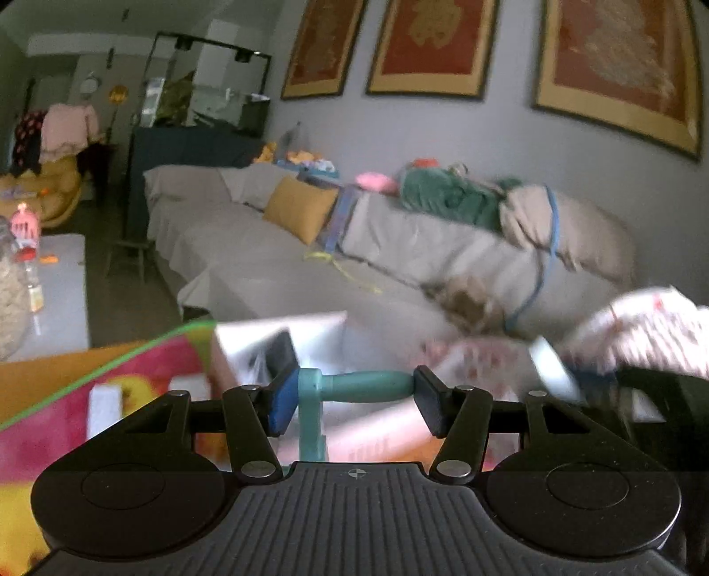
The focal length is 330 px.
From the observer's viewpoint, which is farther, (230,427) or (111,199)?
(111,199)

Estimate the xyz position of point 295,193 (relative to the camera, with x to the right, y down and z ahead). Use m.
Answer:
(-0.285, -0.461, 1.468)

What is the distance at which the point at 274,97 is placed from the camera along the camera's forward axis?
2.18m

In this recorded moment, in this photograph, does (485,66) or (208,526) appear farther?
(485,66)

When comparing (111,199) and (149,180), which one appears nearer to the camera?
(149,180)

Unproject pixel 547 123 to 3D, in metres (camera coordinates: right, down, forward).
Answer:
(0.709, -0.636, 0.970)

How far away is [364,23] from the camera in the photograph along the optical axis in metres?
1.51

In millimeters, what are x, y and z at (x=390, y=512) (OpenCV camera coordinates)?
(6, 37, 48)

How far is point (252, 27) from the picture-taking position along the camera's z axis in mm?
2474

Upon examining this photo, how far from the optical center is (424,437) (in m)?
0.35

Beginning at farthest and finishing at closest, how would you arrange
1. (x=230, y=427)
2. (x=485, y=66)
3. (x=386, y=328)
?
(x=485, y=66), (x=386, y=328), (x=230, y=427)

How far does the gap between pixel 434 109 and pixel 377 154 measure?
380 mm

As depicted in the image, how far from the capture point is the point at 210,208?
64.25 inches

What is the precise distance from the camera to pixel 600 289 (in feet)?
2.46

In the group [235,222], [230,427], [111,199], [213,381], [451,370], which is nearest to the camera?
[230,427]

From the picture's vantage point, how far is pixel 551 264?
0.85 m

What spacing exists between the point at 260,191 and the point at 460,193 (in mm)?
1285

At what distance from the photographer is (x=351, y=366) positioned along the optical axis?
0.47 meters

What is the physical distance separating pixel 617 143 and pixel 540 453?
1.25 m

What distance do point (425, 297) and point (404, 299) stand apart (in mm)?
95

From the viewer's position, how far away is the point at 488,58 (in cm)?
106.7

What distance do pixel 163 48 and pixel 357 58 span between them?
6.419 feet

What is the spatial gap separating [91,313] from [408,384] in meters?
1.63
